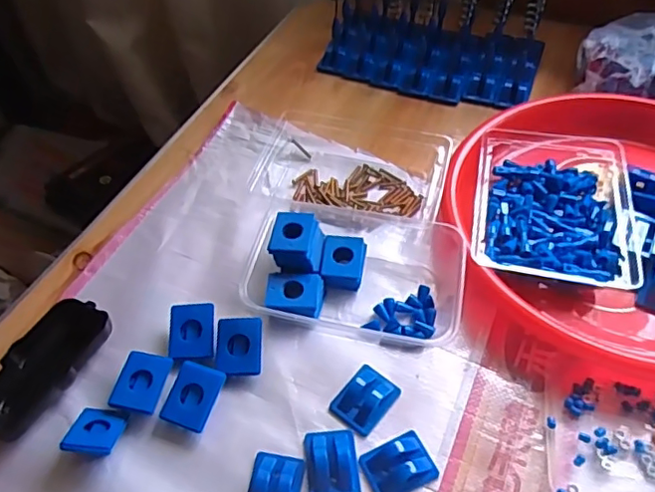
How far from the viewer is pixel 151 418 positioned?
404mm

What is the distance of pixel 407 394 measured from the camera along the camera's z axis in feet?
1.378

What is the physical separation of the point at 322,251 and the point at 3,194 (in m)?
0.926

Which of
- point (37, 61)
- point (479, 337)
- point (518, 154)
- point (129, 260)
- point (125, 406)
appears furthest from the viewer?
point (37, 61)

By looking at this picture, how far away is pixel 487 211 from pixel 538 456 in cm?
19.8

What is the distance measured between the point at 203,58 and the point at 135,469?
0.746 m

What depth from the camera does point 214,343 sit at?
17.13 inches

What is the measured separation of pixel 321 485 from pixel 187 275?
0.211 meters

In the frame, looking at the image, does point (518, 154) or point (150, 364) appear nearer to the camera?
point (150, 364)

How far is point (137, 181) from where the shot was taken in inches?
21.95

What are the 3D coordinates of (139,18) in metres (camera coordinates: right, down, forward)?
(-0.307, -0.372, 0.910)

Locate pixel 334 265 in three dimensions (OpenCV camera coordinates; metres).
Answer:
(0.006, 0.016, 0.473)

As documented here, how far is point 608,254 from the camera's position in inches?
18.38

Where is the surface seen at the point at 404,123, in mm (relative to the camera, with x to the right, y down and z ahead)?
(82, -131, 609)

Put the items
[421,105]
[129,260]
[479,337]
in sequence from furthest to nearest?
[421,105]
[129,260]
[479,337]

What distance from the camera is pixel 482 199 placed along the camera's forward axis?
19.36 inches

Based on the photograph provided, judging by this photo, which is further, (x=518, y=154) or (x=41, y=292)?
(x=518, y=154)

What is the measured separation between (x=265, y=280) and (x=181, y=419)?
4.86 inches

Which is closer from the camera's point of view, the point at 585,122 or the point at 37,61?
the point at 585,122

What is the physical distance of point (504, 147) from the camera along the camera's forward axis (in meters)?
0.549

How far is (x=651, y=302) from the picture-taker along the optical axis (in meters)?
0.449

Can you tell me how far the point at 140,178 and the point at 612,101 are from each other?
18.50 inches

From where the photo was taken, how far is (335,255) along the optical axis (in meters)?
0.479
